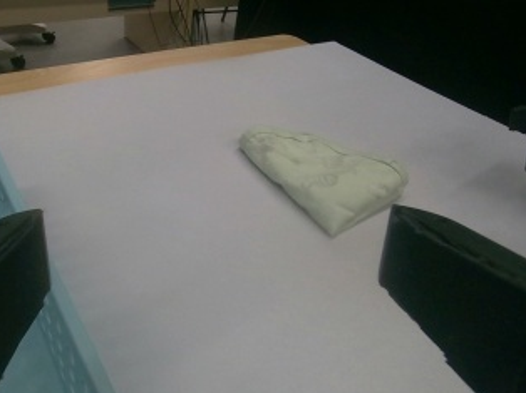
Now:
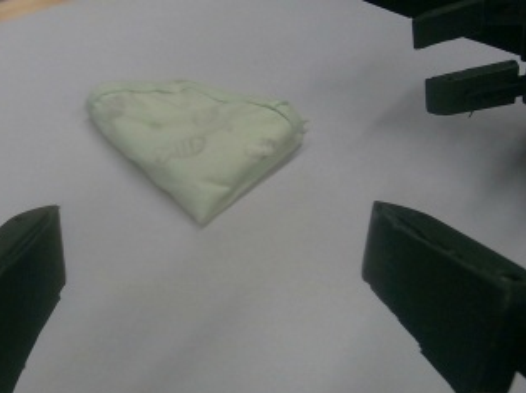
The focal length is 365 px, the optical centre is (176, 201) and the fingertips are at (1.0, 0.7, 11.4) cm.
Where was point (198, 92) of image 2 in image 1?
[322, 144]
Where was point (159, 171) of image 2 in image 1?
[302, 193]
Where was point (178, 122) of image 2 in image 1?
[312, 162]
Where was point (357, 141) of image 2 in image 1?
[454, 193]
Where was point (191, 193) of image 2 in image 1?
[328, 212]
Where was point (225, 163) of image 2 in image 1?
[353, 195]
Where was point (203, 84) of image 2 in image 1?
[326, 139]
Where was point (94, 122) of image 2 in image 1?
[245, 152]
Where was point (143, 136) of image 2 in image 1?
[288, 167]
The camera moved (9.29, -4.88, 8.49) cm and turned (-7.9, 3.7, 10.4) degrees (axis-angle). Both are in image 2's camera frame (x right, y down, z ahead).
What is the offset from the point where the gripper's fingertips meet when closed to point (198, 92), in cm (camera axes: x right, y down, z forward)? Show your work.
Match in image 1: (322, 144)
Lens distortion: small
Without the rotation = (322, 144) rotated by (7.9, -3.7, -10.4) degrees = (283, 69)
Disparity in x = 283 - 198 = 85 px
Pixels from centre = 283 - 176 = 107 px
Depth = (focal length * move right - pixels from centre * move ahead) / disparity = (365 * 9.29 - 107 * 8.49) / 85 = (3390.85 - 908.43) / 85 = 2482.42 / 85 = 29.2 cm
Right of the camera = (x - centre x) * depth / focal length = (198 - 176) * 29.2 / 365 = 1.8 cm
Down from the camera = (y - centre y) * depth / focal length = (92 - 201) * 29.2 / 365 = -8.7 cm
Offset = (right, down, depth) - fingertips = (1.8, -8.7, 29.2) - (1.0, 0.7, 11.4) = (0.8, -9.4, 17.8) cm
Between the fingers? no
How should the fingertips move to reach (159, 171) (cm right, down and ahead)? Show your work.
Match in image 1: (302, 193)
Lens distortion: small
Without the rotation = (302, 193) rotated by (7.9, -3.7, -10.4) degrees = (270, 123)
Disparity in x = 270 - 159 = 111 px
Pixels from centre = 270 - 176 = 94 px
Depth = (focal length * move right - pixels from centre * move ahead) / disparity = (365 * 9.29 - 94 * 8.49) / 111 = (3390.85 - 798.06) / 111 = 2592.79 / 111 = 23.4 cm
Right of the camera = (x - centre x) * depth / focal length = (159 - 176) * 23.4 / 365 = -1.1 cm
Down from the camera = (y - centre y) * depth / focal length = (171 - 201) * 23.4 / 365 = -1.9 cm
Offset = (right, down, depth) - fingertips = (-1.1, -1.9, 23.4) - (1.0, 0.7, 11.4) = (-2.1, -2.6, 12.0) cm
Between the fingers? no
